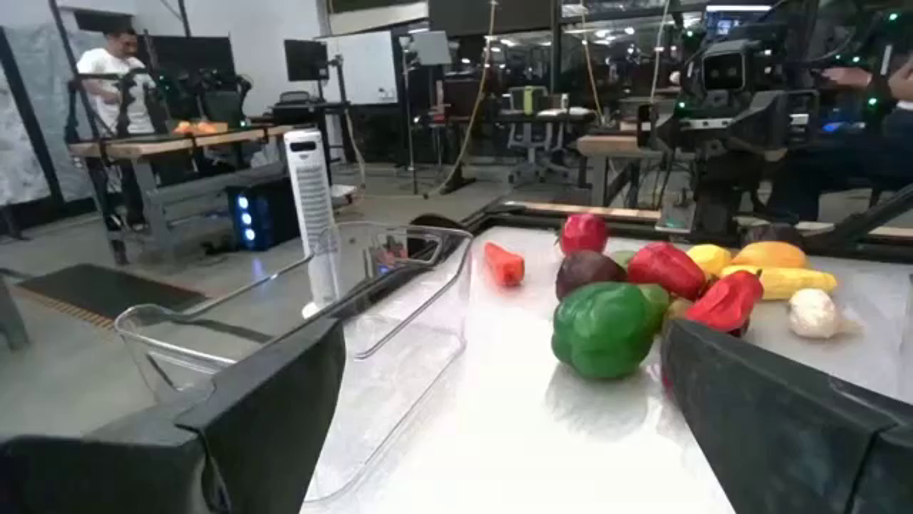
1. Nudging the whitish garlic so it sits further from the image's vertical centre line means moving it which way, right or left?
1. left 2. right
2
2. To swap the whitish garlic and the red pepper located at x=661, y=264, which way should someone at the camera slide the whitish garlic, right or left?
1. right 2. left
2
